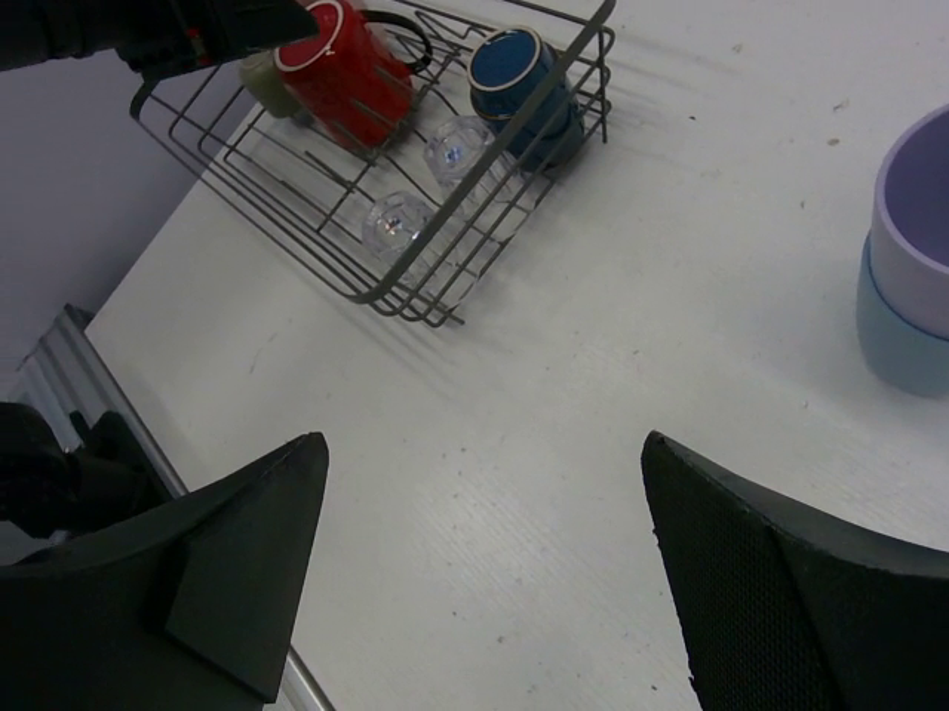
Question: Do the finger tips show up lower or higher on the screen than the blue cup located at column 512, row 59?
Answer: Lower.

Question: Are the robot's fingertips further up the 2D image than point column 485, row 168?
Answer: Nope.

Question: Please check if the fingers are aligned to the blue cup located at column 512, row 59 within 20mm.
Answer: Nope.

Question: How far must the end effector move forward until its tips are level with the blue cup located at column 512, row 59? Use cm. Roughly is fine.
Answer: 29cm.

